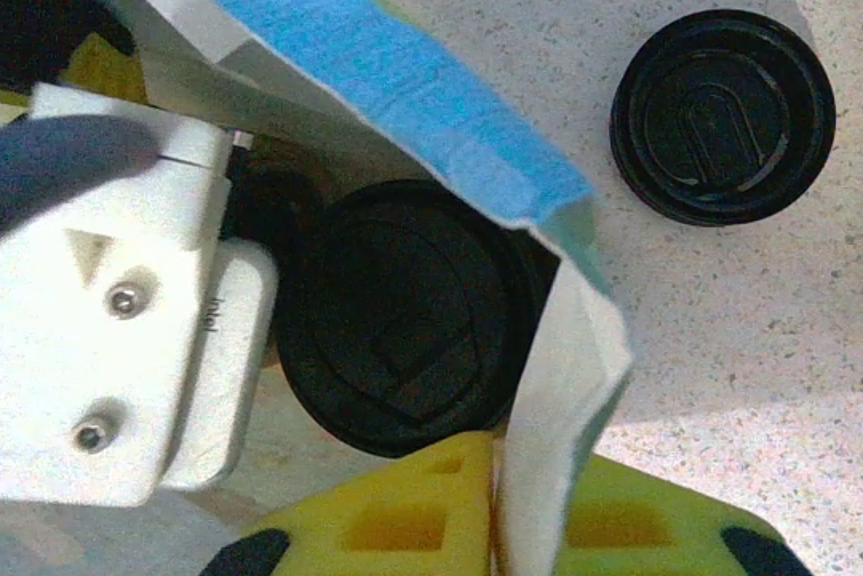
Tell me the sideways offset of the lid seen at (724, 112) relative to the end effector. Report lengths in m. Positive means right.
+0.101
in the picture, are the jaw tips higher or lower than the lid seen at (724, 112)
lower
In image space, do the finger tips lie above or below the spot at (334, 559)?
above
